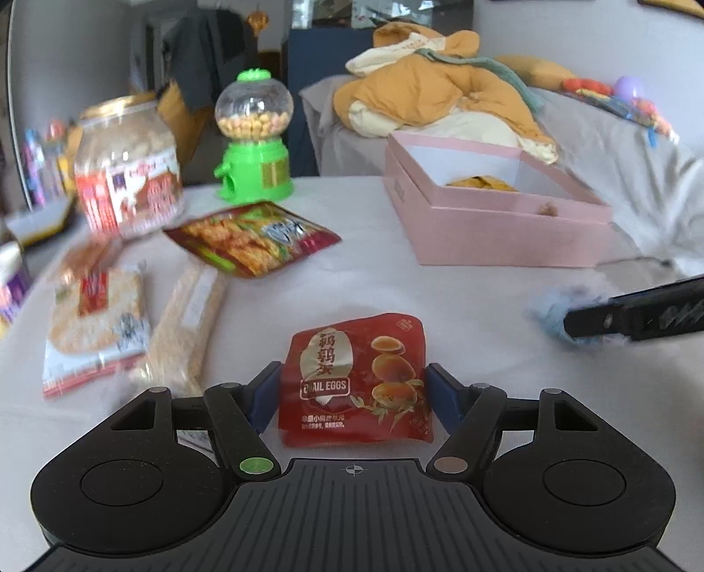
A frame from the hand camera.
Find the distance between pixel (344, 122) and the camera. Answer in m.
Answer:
About 1.085 m from the camera.
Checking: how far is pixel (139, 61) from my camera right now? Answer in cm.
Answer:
It's roughly 317.8 cm from the lens.
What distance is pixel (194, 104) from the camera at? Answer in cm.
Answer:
It's roughly 102.0 cm from the lens.
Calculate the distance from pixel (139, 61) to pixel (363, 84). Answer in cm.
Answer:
Roughly 476.2 cm in a straight line.
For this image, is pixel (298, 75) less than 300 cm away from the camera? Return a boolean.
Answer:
True
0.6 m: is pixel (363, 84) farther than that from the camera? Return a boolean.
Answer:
True
